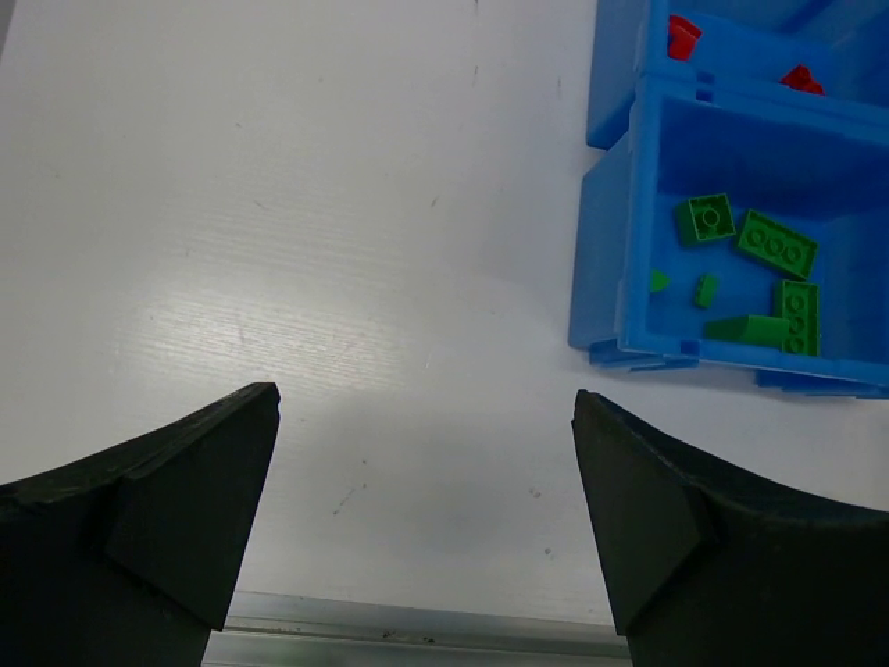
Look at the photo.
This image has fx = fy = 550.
Pulling the green brick located at (754,330) toward the side edge of the photo it's farthest from: right or left?

left

If the robot turned its wrist camera as little as possible so that the green brick located at (754,330) just slipped out of view, would it turn left or right?

left

